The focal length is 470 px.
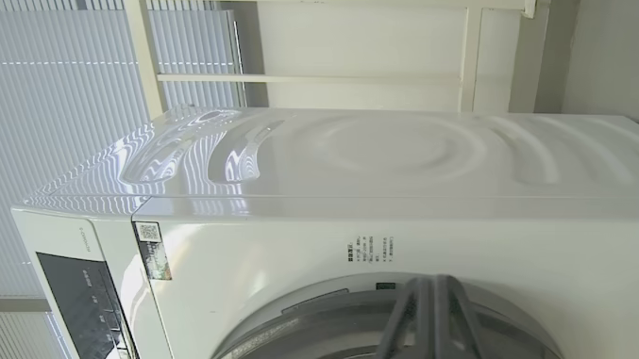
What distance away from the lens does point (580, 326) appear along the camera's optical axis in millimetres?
428

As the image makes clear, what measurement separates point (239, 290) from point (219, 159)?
157mm

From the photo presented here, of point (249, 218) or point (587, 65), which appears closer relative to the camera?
point (249, 218)

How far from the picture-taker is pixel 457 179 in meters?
0.465

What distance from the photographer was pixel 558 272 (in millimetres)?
403

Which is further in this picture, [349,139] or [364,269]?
[349,139]

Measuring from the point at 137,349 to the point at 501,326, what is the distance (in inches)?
14.86

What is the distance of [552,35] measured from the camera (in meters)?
0.800

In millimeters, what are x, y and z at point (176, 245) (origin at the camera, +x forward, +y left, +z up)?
(451, 126, -61)

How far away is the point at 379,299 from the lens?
1.351 feet

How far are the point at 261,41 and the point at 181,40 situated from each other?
0.176 m

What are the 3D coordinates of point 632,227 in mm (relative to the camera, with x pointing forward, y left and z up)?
(372, -285, -42)

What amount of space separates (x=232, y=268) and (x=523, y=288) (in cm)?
28.0

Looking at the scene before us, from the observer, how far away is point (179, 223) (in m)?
0.443

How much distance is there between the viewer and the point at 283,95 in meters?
1.024

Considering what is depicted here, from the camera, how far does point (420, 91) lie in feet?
3.193

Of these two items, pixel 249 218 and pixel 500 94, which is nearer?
pixel 249 218

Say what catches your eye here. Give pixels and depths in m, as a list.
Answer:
- machine [419, 158]: 0.517 m
